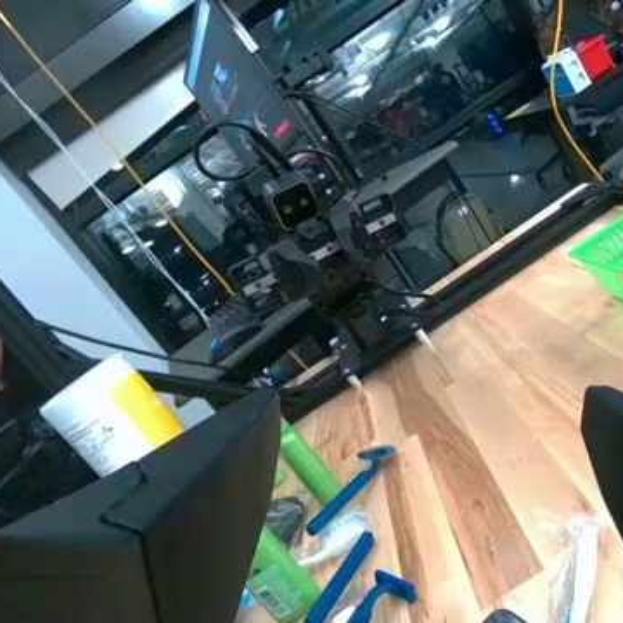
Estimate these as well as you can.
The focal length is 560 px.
What's the offset between my fingertips and the green bottle at pixel 282,587, per axis of my own frame? Answer in inches. Format: JSON Use signs: + is left and up and forward.

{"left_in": 3.4, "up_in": -10.7, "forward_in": 8.2}

